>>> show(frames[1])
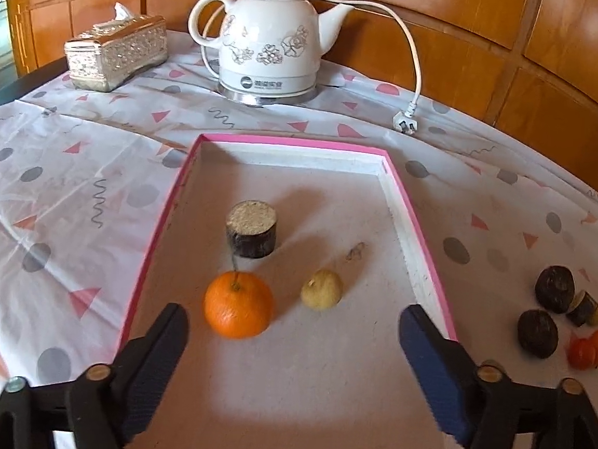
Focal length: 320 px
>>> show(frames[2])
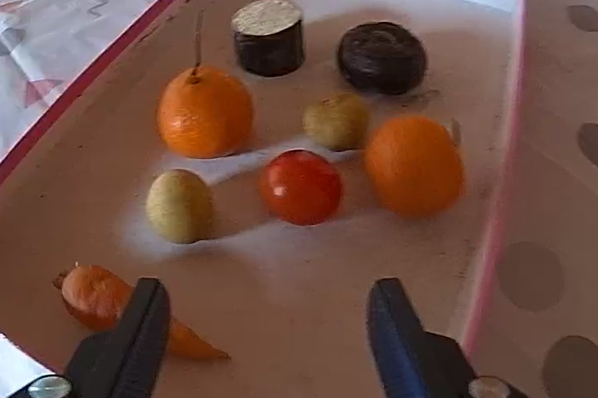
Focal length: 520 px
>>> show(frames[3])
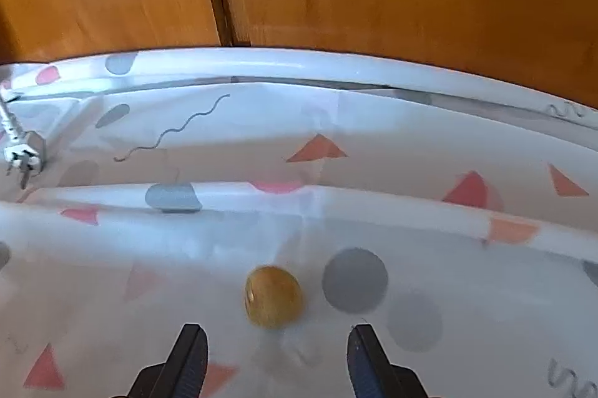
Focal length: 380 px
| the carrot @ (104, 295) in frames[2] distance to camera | 167 millimetres |
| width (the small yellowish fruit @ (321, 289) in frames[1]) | 28 millimetres |
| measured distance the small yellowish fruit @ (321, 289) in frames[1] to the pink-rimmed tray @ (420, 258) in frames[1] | 81 millimetres |
